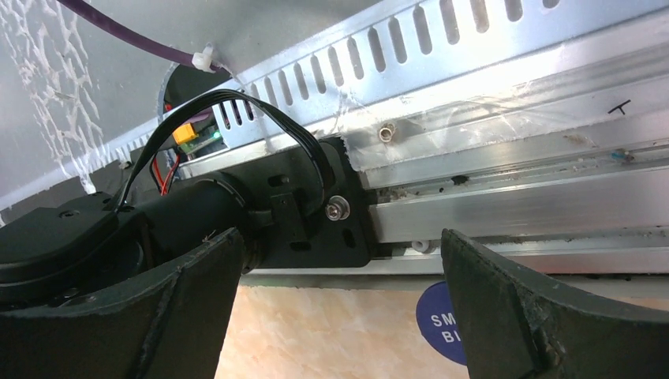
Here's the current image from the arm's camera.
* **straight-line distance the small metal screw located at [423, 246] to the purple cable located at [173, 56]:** 16.8 cm
